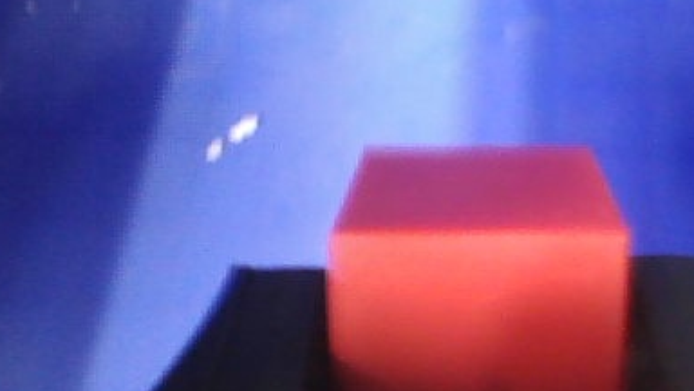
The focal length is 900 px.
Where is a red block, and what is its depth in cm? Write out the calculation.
Position in the image: (478, 277)
Edges: (329, 322), (626, 322)
Size in pixels = 626 - 329 = 297 px
Actual size ≈ 3.3 cm
Depth = focal length × actual size / size in pixels = 900 × 3.3 / 297 = 10.0 cm
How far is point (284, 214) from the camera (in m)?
0.306
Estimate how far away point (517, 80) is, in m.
0.334
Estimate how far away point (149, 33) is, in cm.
34.4
